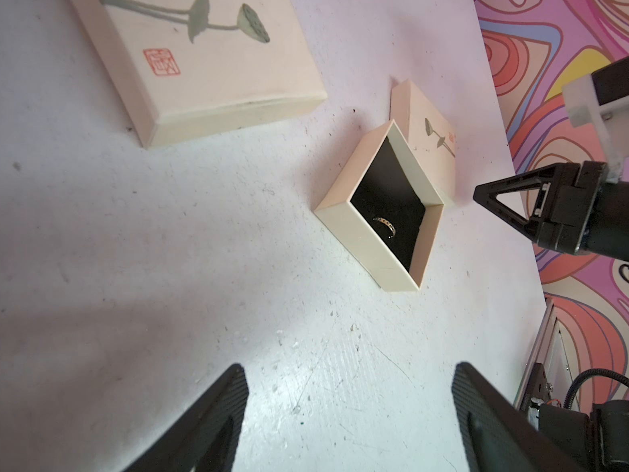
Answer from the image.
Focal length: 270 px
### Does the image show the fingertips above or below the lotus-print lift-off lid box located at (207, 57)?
In the image, the fingertips are below the lotus-print lift-off lid box located at (207, 57).

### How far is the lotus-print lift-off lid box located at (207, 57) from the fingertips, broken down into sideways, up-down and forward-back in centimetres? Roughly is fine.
The fingertips need to go 6 cm to the left, 10 cm up and 6 cm forward.

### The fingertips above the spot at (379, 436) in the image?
Yes.

